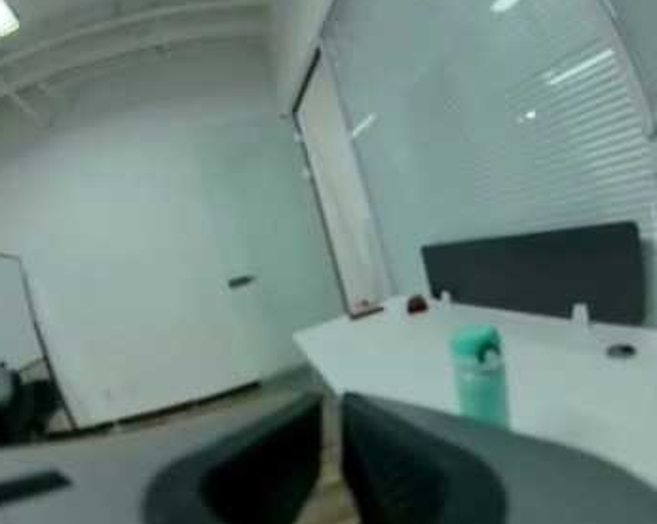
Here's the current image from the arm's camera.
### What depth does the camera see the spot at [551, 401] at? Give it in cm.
about 41.2 cm

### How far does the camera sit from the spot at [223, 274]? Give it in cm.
about 252.7 cm

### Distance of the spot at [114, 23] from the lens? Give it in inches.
about 67.4 in

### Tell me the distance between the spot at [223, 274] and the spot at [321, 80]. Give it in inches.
about 72.3 in

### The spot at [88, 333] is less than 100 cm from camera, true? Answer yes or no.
no

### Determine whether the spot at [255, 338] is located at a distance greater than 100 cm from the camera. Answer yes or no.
yes

